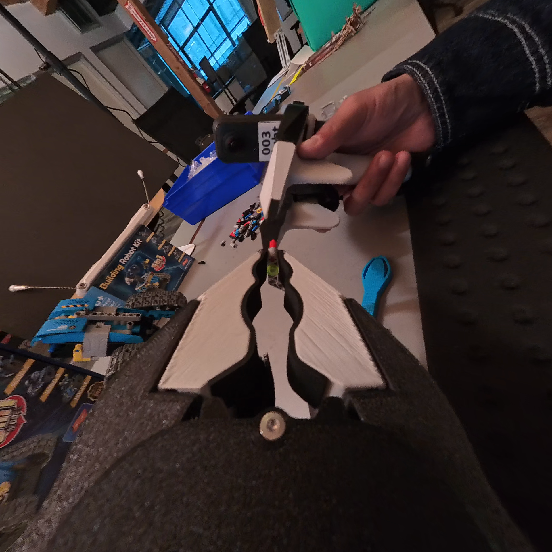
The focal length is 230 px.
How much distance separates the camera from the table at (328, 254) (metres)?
Approximately 0.276 m
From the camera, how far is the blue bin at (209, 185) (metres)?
Approximately 0.562 m
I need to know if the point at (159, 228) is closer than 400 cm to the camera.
Yes
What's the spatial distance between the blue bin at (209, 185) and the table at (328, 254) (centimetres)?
Approximately 41.2 cm
